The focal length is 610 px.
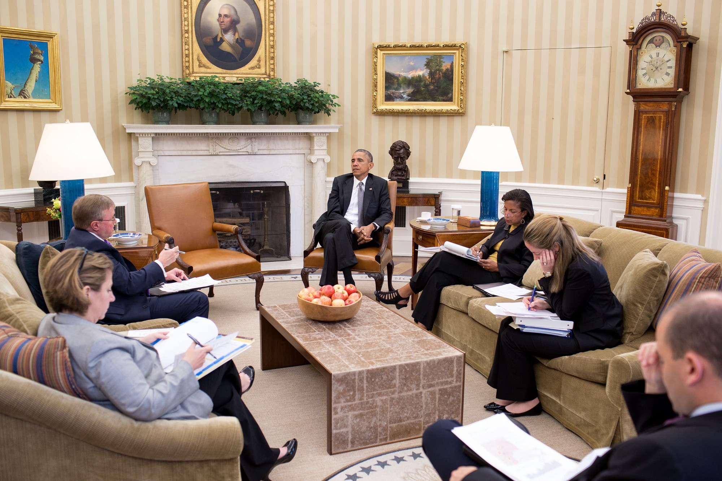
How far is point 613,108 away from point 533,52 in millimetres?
1141

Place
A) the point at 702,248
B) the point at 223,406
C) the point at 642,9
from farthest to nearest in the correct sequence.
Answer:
the point at 642,9 → the point at 702,248 → the point at 223,406

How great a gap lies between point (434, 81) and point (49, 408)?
636cm

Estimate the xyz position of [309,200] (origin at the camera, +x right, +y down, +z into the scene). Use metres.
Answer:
(-0.63, -0.49, 7.53)

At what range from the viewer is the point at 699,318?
132 centimetres

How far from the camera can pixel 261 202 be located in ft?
24.4

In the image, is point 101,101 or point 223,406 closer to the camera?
point 223,406

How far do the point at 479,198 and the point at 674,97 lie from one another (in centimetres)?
242

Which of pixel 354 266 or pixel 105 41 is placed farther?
pixel 105 41

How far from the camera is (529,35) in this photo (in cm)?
713

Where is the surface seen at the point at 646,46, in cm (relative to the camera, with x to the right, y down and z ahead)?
(284, -194, 609)

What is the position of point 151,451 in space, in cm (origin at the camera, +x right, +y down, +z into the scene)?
(-68, 69, 199)

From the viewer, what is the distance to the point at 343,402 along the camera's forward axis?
3014 millimetres

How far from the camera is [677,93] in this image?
19.4 feet

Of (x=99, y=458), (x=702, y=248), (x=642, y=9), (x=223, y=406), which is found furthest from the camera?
(x=642, y=9)

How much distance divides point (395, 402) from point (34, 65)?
5.37 m

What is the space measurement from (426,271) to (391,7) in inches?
156

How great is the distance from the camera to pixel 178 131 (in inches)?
268

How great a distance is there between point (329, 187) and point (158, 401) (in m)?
5.74

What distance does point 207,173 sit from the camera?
7.16 meters

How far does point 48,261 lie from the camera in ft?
10.0

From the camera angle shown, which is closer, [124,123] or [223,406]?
[223,406]

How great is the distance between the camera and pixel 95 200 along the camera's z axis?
3.49m
